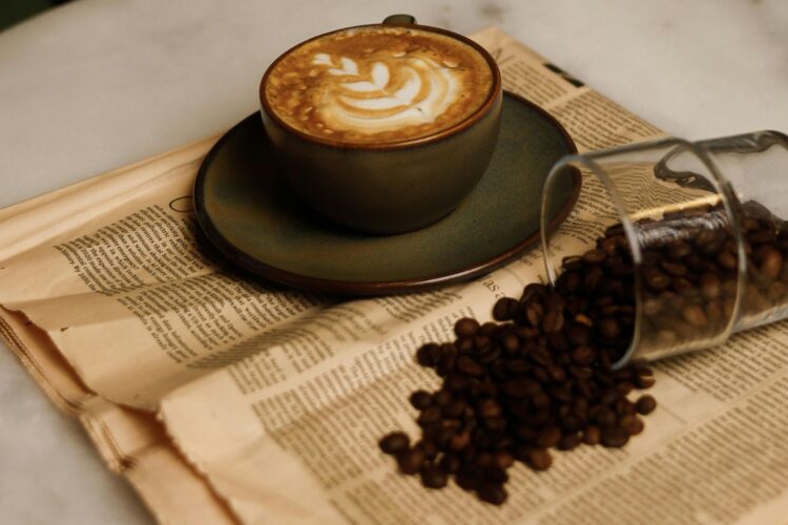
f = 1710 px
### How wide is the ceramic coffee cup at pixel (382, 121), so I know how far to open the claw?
I'd say 0.094 m.

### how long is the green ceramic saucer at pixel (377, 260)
I'd say 0.156 m.

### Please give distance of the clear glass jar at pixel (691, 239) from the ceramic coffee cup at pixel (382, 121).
Around 0.132 m.

